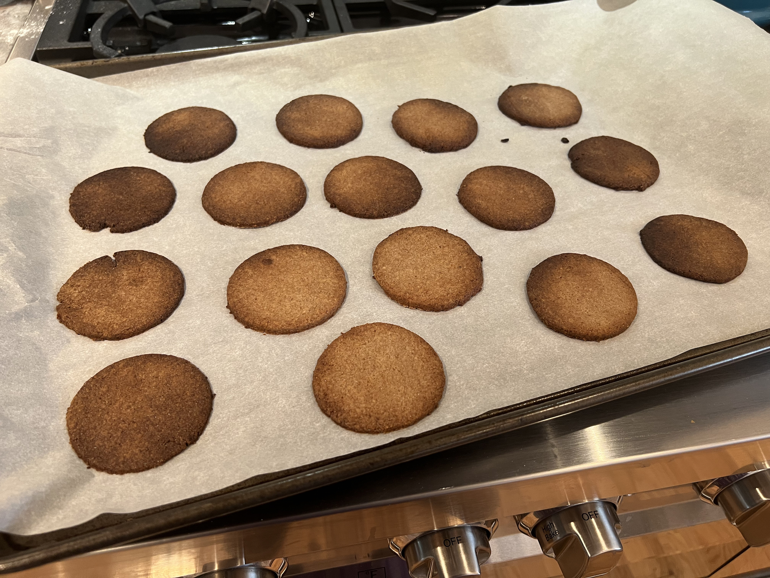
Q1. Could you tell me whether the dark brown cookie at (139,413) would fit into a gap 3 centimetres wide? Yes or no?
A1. no

